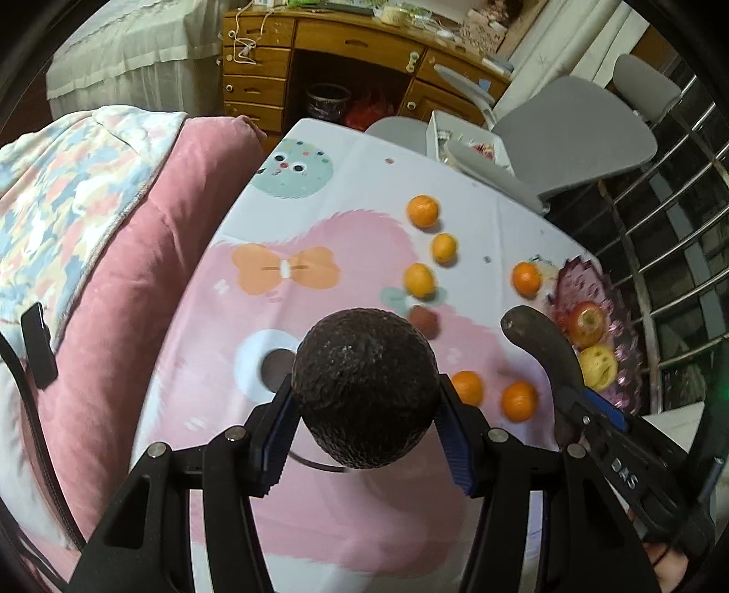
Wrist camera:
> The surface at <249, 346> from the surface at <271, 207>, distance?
16 centimetres
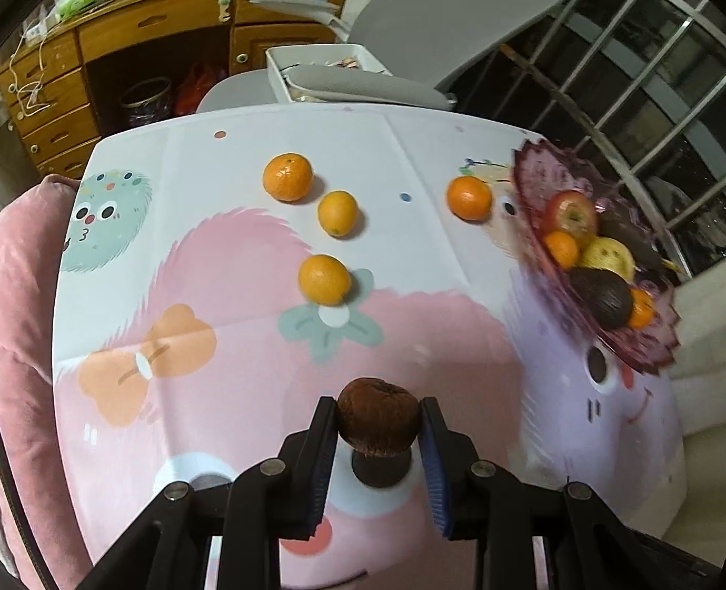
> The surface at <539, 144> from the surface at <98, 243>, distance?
44 centimetres
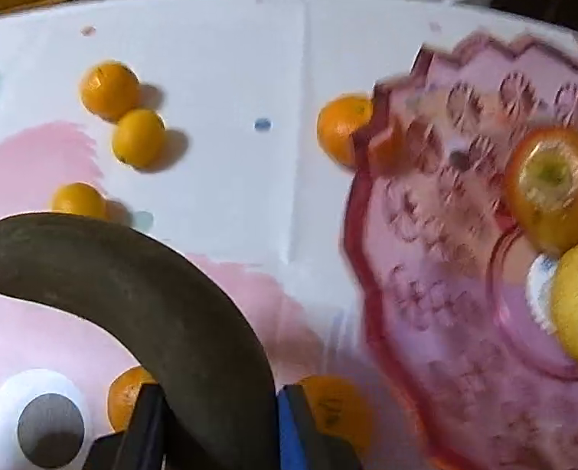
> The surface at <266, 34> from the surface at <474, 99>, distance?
17 centimetres
